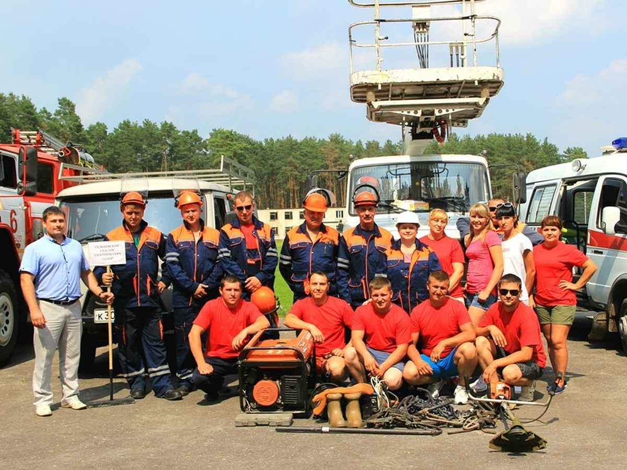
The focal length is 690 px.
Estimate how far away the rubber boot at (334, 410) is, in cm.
564.8
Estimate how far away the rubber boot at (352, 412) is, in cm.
561.7
